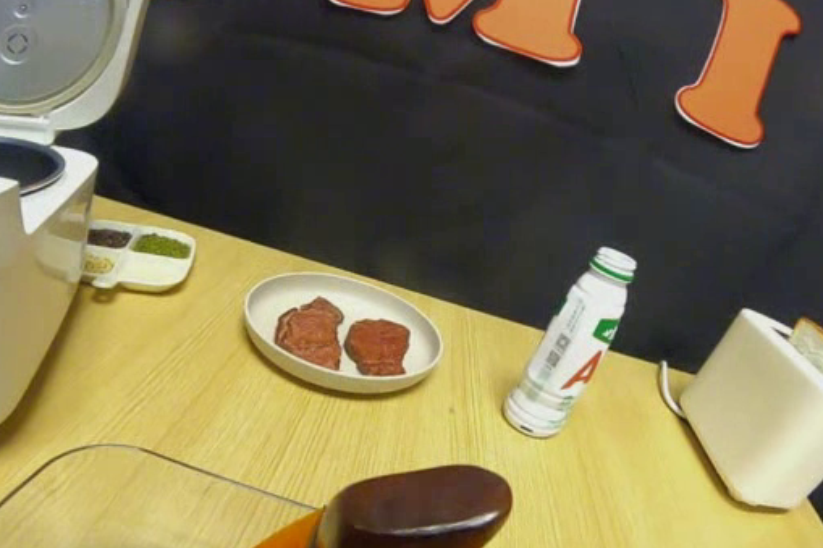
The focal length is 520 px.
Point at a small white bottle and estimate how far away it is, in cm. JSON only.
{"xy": [587, 322], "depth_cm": 40.7}
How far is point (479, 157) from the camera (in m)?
0.702
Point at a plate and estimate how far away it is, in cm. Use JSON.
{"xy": [285, 290], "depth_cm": 58.4}
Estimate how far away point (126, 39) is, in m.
0.366
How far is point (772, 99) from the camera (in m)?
0.560
